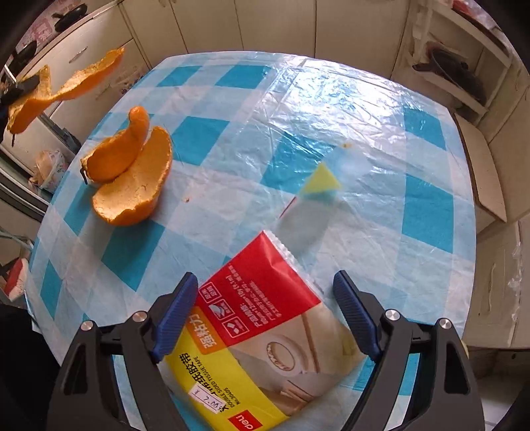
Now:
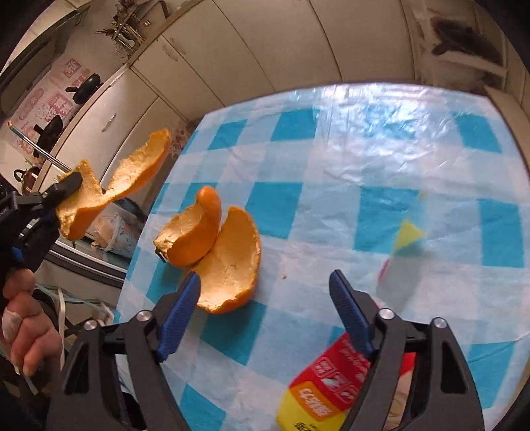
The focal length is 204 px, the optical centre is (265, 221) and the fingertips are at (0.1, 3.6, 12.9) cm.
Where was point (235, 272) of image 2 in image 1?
[143, 192]
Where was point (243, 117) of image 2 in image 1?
[198, 64]
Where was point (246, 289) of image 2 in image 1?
[146, 200]
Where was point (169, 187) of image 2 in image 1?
[111, 116]
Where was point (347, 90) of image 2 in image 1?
[304, 60]
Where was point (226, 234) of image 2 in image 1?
[145, 153]
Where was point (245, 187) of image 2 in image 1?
[177, 119]
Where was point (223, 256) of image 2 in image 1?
[137, 176]
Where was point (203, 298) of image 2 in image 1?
[105, 207]
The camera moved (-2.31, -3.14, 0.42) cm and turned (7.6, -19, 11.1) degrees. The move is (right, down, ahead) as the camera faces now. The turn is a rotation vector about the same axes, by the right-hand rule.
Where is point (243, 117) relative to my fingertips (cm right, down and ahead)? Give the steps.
Match in image 1: (198, 64)
Lens distortion: too large to triangulate
Depth ≈ 27.9 cm
Right of the camera ≈ -3.4 cm
Down from the camera ≈ -15.7 cm
Offset = (right, down, depth) − fingertips = (-3.4, -15.7, 27.9) − (0.1, 3.6, 12.9) = (-3.5, -19.3, 15.0) cm
Between the fingers? no
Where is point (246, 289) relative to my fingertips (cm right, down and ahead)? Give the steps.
Match in image 1: (146, 200)
Lens distortion: large, but it has little effect on this depth
Without the rotation = (146, 200) rotated by (-7.6, 19, -11.1) degrees = (225, 243)
Disparity in y = 243 − 289 = -46 px
Pixels from centre = 243 − 221 = 22 px
Depth = (focal length × move down − pixels from centre × move ahead) / disparity = (204 × (-3.14) − 22 × 0.42) / (-46) = (-640.56 − 9.24) / (-46) = -649.8 / (-46) = 14.1 cm
Right of the camera ≈ -1.3 cm
Down from the camera ≈ 4.9 cm
Offset = (right, down, depth) − fingertips = (-1.3, 4.9, 14.1) − (0.1, 3.6, 12.9) = (-1.4, 1.3, 1.2) cm
Between the fingers? maybe
